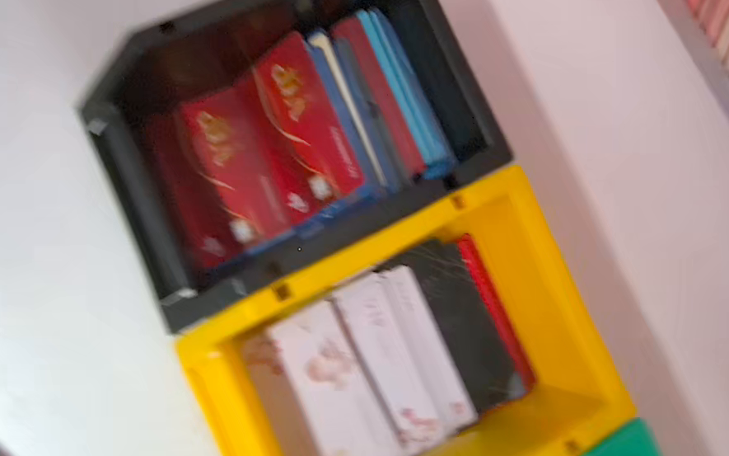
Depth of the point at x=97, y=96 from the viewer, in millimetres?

266 mm

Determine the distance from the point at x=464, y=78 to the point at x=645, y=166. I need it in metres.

0.175 m

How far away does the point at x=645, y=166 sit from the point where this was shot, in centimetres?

37.1 cm

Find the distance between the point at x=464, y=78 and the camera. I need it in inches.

10.5 in

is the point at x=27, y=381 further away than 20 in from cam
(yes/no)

No

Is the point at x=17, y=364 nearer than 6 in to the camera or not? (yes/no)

No

